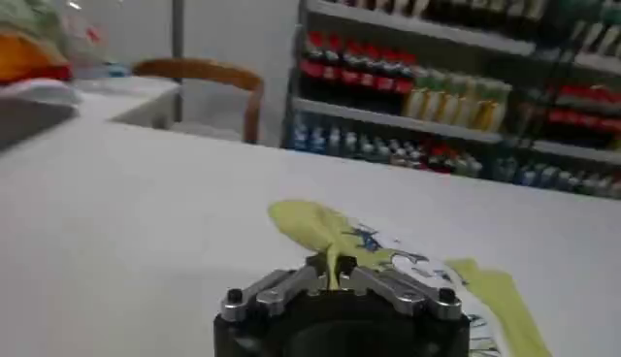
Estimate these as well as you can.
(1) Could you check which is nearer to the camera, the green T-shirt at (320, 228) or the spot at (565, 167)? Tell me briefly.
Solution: the green T-shirt at (320, 228)
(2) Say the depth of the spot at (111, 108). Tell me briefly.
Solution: I'd estimate 0.647 metres.
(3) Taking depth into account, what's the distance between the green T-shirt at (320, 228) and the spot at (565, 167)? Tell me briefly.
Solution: About 1.749 metres, straight-line.
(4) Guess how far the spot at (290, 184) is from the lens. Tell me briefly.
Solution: It's 0.479 metres away.
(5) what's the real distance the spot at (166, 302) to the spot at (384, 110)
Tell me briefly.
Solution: 1.201 metres or so.
